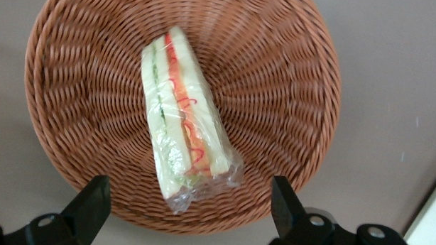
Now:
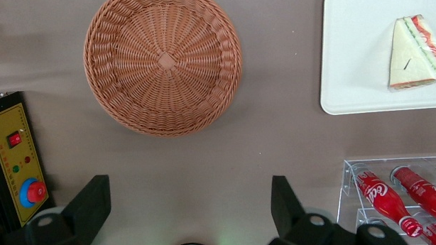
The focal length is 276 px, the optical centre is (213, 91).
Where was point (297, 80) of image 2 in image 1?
[386, 196]
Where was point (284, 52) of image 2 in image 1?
[388, 147]
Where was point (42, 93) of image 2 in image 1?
out of view
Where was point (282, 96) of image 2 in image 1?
[350, 210]
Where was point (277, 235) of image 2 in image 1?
on the gripper
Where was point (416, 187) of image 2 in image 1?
out of view
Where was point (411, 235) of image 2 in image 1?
out of view
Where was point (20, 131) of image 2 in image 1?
out of view
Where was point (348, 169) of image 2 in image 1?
out of view
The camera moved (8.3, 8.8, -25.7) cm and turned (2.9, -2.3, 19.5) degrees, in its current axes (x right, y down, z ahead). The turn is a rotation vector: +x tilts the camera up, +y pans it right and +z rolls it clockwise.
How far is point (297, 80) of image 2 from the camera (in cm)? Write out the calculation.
In image 1: (386, 196)
Lens distortion: small
Without the rotation = (386, 196) rotated by (-2.9, 2.3, -19.5) degrees = (434, 146)
Parallax in x = 434 − 297 = 137 px
Pixels from centre = 434 − 213 = 221 px
Depth = (focal length × move right − pixels from centre × move ahead) ÷ parallax = (276 × 8.3 − 221 × (-25.7)) ÷ 137 = (2290.8 − (-5679.7)) ÷ 137 = 7970.5 ÷ 137 = 58.2 cm
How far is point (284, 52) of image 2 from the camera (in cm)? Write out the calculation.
In image 1: (388, 147)
Lens distortion: small
Without the rotation = (388, 147) rotated by (-2.9, 2.3, -19.5) degrees = (416, 97)
Parallax in x = 416 − 284 = 132 px
Pixels from centre = 416 − 213 = 203 px
Depth = (focal length × move right − pixels from centre × move ahead) ÷ parallax = (276 × 8.3 − 203 × (-25.7)) ÷ 132 = (2290.8 − (-5217.1)) ÷ 132 = 7507.9 ÷ 132 = 56.9 cm
